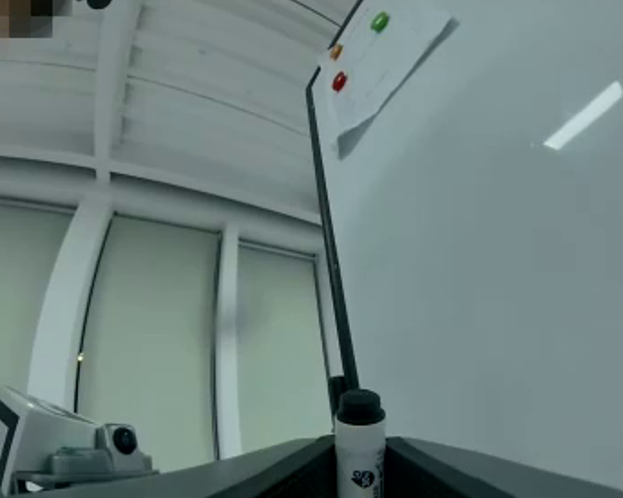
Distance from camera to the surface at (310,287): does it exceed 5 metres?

no

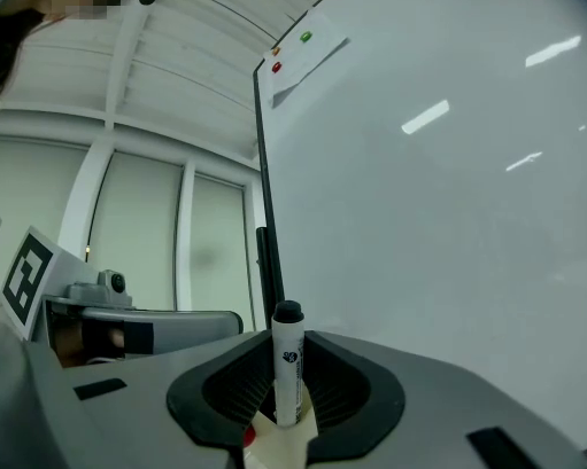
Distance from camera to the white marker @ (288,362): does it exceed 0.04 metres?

yes

